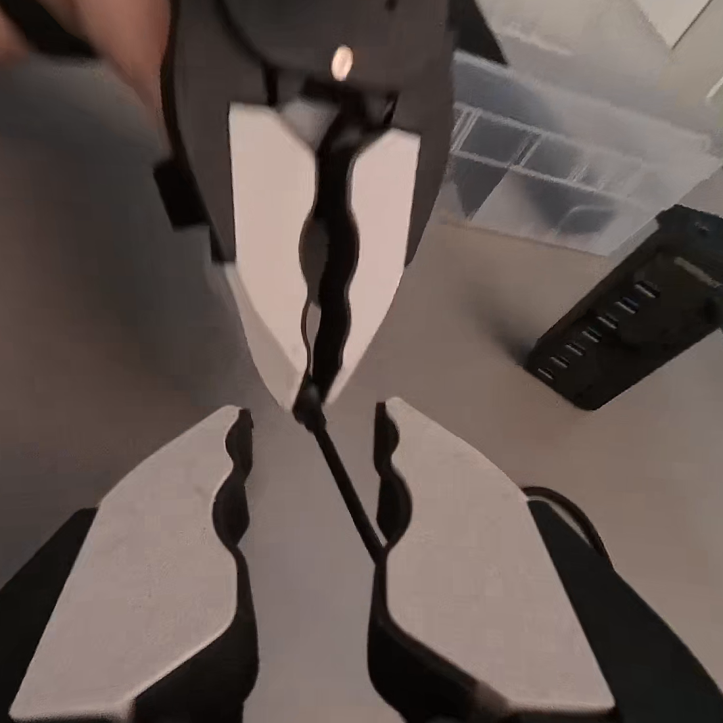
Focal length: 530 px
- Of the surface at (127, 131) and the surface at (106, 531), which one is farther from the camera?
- the surface at (127, 131)
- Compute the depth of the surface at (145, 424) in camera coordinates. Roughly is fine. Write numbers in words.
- eight inches
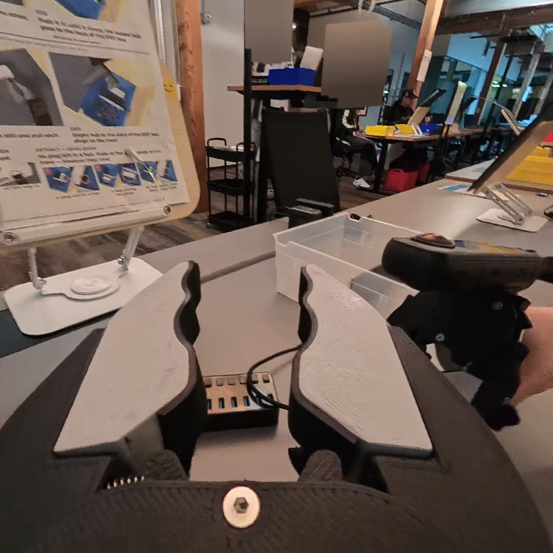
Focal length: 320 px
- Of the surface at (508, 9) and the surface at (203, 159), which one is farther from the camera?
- the surface at (508, 9)
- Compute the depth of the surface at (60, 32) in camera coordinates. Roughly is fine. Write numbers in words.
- fourteen inches
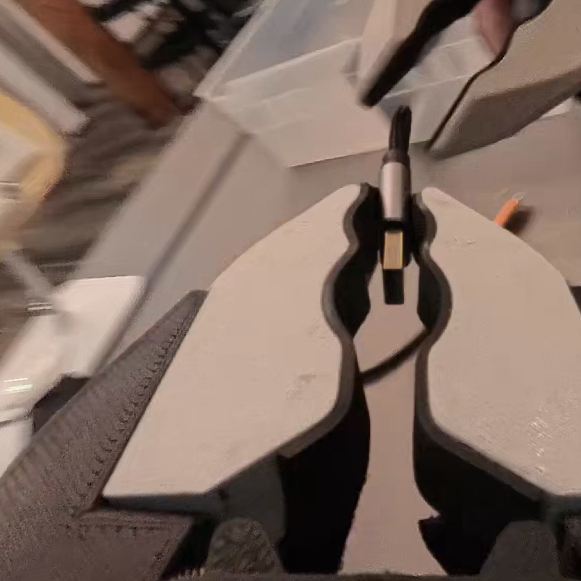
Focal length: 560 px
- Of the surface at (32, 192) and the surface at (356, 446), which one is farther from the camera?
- the surface at (32, 192)
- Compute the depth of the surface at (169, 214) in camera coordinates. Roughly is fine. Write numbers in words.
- twenty-five inches
